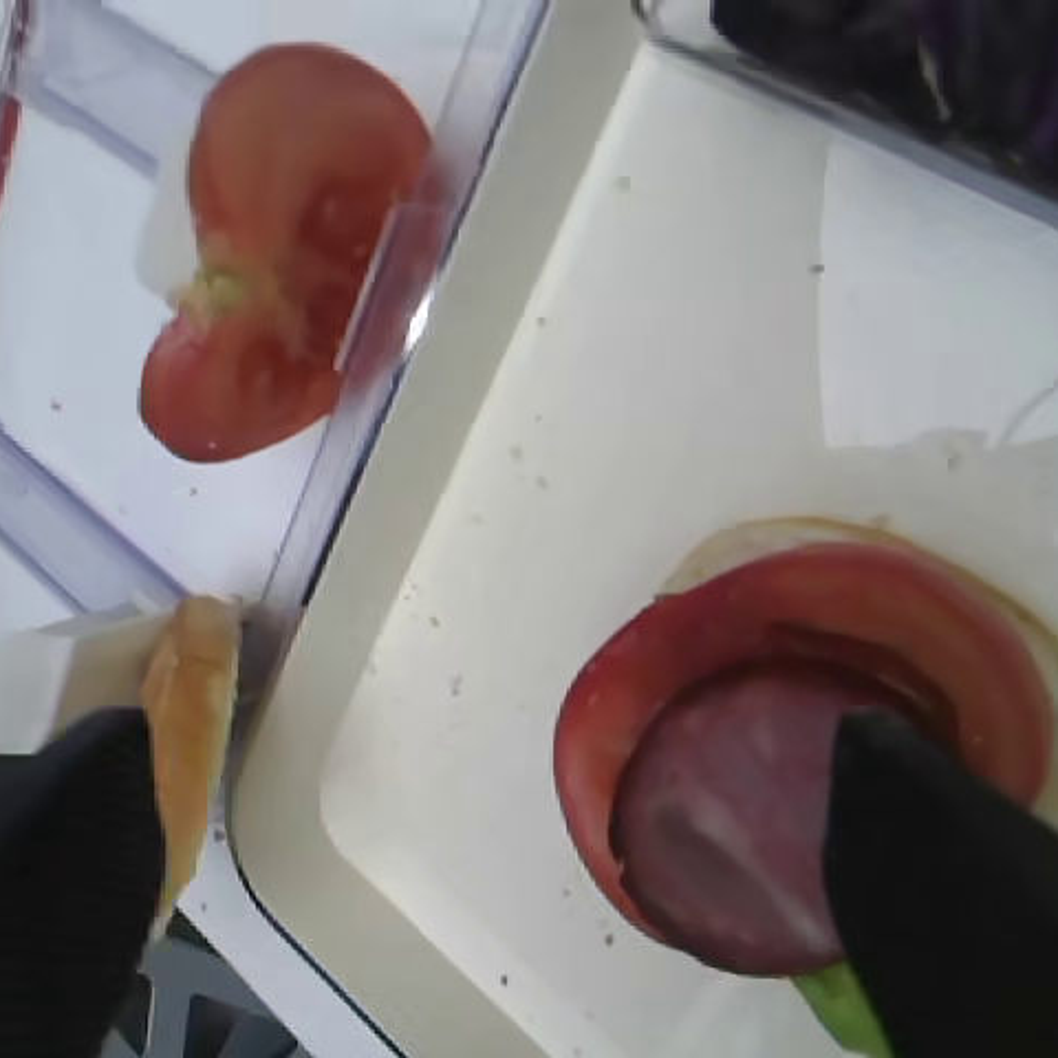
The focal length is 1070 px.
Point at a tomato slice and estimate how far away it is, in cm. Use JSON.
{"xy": [309, 144], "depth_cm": 21.5}
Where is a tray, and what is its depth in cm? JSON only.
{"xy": [741, 342], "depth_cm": 21.7}
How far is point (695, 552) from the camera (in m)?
0.22
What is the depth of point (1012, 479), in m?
0.19
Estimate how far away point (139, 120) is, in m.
0.30
